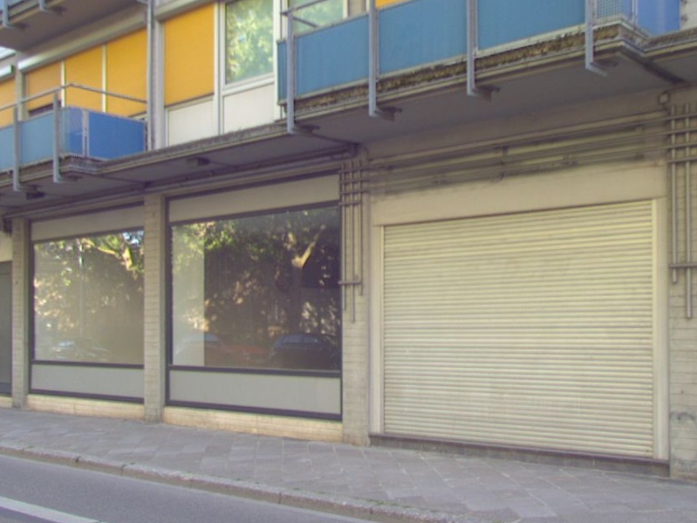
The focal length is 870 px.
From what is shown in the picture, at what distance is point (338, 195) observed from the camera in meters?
10.9

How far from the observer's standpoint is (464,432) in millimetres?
9548

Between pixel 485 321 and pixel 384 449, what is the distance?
6.50 ft

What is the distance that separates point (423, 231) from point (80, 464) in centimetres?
482

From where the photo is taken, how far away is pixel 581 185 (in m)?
8.83

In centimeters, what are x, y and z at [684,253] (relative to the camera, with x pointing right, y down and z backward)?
(307, -6, -806)

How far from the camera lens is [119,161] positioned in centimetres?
1221

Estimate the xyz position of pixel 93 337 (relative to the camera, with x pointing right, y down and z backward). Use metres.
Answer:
(-4.92, 1.43, -16.66)

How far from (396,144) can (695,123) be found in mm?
3395

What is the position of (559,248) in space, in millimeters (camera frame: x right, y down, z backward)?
(2158, -125, -8994)

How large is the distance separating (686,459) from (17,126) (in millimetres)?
10343

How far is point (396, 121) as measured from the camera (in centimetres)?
951

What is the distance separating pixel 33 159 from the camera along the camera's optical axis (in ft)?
42.2

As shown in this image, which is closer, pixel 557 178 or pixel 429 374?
pixel 557 178

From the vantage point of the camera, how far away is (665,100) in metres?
8.26

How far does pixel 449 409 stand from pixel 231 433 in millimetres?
3550

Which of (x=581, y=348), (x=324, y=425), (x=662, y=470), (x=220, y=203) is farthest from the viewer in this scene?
(x=220, y=203)

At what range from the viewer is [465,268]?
969cm

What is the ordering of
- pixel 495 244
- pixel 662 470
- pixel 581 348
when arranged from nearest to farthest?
1. pixel 662 470
2. pixel 581 348
3. pixel 495 244

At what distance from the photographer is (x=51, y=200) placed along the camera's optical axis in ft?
48.3

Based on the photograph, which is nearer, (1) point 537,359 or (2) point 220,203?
(1) point 537,359

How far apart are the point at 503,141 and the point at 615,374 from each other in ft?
8.62
